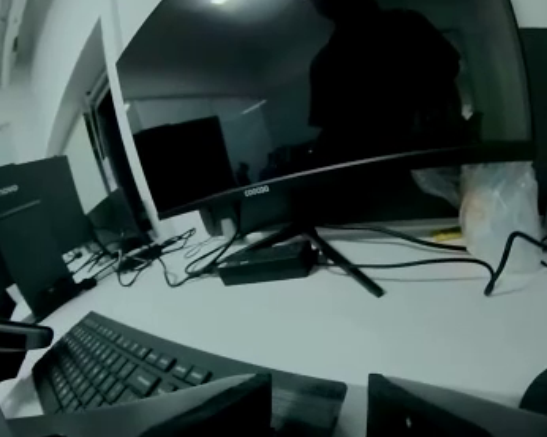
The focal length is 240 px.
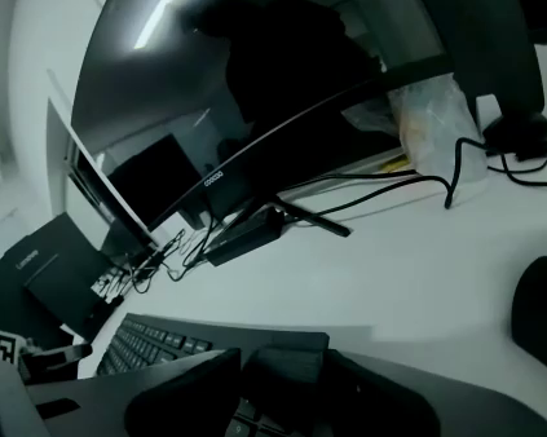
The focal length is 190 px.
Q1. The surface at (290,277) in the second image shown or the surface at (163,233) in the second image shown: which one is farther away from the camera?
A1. The surface at (163,233) in the second image shown

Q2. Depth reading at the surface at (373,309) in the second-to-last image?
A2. About 18.6 cm

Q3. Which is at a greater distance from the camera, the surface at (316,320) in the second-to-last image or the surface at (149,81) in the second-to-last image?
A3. The surface at (149,81) in the second-to-last image

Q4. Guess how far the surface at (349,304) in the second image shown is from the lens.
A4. About 12.4 cm

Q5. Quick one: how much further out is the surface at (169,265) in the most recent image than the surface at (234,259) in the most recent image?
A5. About 20.9 cm

